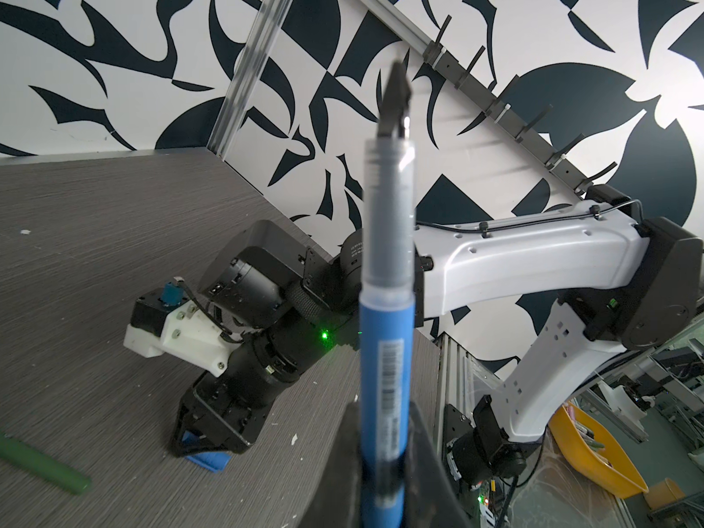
The pen at 385,357 — depth? I need it in centimetres.
It's 6.3 cm away.
Say which is nearer to the lens: pixel 250,441 or pixel 172,149.
That would be pixel 250,441.
How far apart are the pen at 385,357 and pixel 691,278 in real space, point to point? I need it in centimetres.
31.6 cm
Estimate how far from the lens pixel 37,232 is. I need it in centimetres.
38.5 cm or so.
From where this photo was taken, how far away is pixel 243,461? I need it in centimetres.
It's about 33.8 cm away.
Pixel 691,278 — depth? I need it in centimetres.
Its depth is about 21.9 cm.
